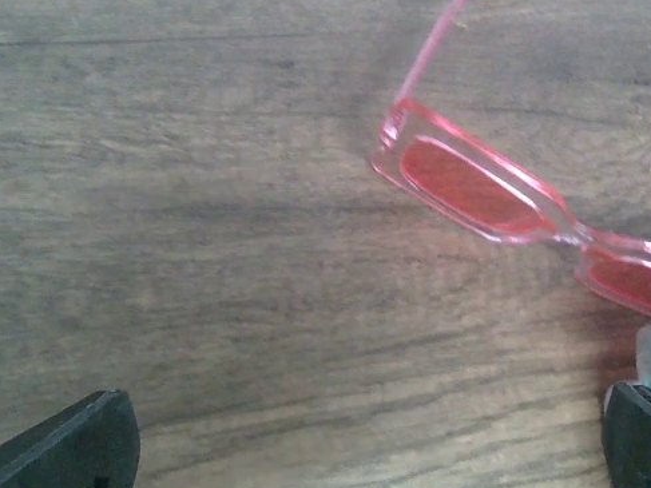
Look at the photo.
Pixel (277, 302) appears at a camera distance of 17 cm.
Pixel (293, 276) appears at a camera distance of 18 cm.
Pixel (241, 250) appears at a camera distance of 18 cm.
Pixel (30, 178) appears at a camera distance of 17 cm.
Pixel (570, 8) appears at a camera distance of 24 cm.
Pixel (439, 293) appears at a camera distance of 18 cm.
